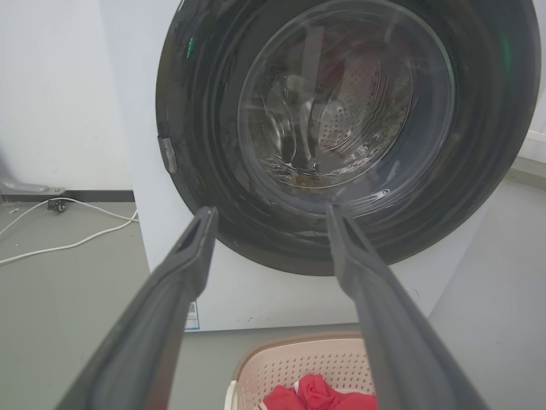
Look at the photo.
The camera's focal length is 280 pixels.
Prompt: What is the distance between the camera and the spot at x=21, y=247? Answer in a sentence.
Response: From the viewpoint of this photo, the spot at x=21, y=247 is 35.2in away.

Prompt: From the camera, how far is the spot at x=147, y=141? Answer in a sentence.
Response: The distance from the camera to the spot at x=147, y=141 comes out to 15.2in.

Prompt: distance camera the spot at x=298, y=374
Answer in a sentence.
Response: The range from the camera to the spot at x=298, y=374 is 20.5in.

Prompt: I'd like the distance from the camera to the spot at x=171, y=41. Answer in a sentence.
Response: From the viewpoint of this photo, the spot at x=171, y=41 is 12.4in away.

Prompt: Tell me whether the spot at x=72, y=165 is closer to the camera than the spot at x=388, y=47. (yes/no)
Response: no

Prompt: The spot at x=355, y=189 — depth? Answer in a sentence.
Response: The spot at x=355, y=189 is at a depth of 19.9in.

